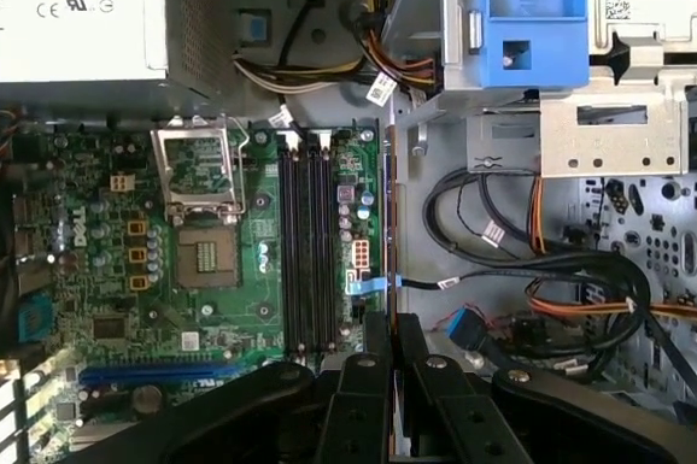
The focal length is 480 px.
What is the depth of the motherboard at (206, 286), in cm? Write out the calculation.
Physical size ≈ 22.6 cm
Opposite edges: (45, 298), (379, 275)
Size in the image = sqrt((379 - 45)^2 + (298 - 275)^2) = 335 px
Distance = focal length * physical size / size in the image = 480 * 22.6 / 335 = 32.4 cm
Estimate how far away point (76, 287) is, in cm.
31.8
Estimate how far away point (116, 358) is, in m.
0.322
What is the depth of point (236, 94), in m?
0.310
